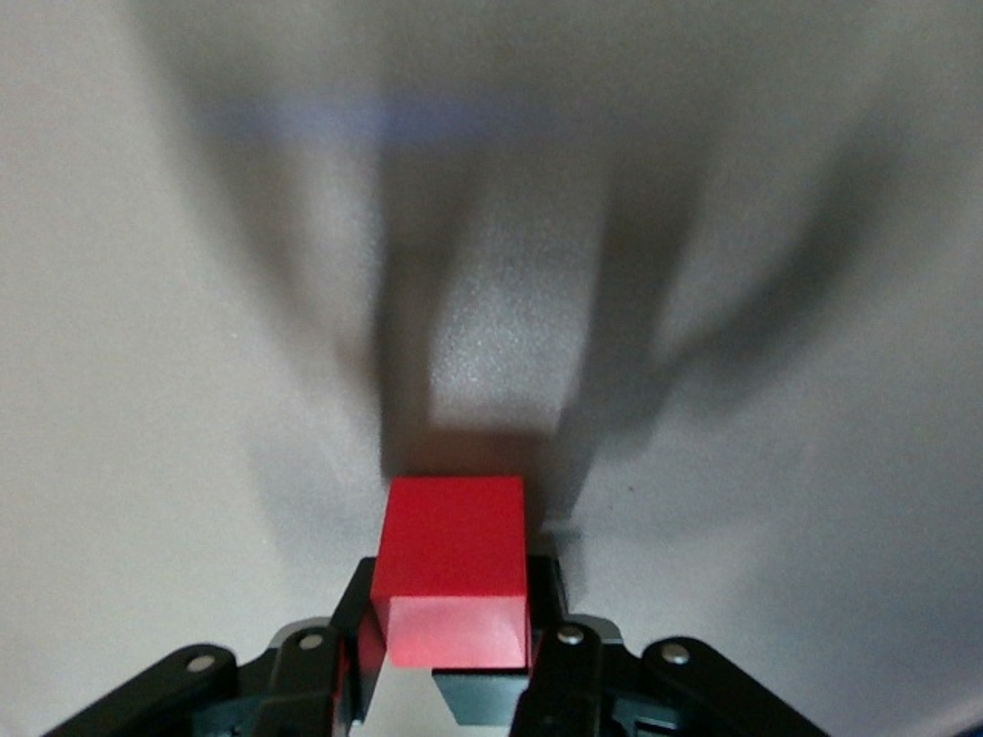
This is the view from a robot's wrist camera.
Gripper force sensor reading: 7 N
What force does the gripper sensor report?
The gripper force sensor reports 7 N.

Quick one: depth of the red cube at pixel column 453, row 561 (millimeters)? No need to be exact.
About 135 mm.

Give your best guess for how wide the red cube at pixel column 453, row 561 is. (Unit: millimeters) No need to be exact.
Close to 34 mm.

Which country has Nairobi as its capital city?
Kenya

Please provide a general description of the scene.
A black mechanical gripper holds a block above or against a plain, pale surface. Several dark, blurred shadows spread across the surface towards the top of the view, along with a faint bluish streak.

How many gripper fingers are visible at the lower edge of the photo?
Two fingers

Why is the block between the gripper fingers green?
The block between the gripper fingers is not green; it is red.

